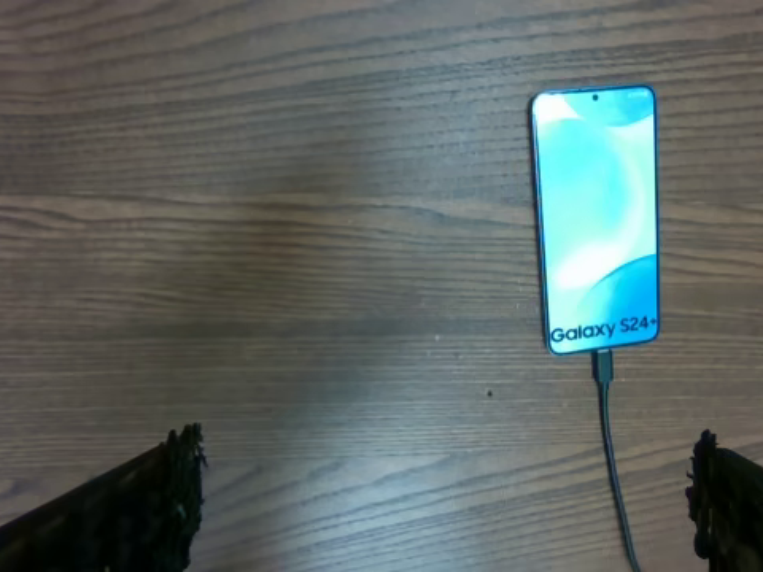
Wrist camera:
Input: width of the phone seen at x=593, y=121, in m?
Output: 0.07 m, roughly.
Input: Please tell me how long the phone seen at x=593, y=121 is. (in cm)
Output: It's about 16 cm long.
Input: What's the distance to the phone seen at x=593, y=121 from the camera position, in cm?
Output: 30 cm.
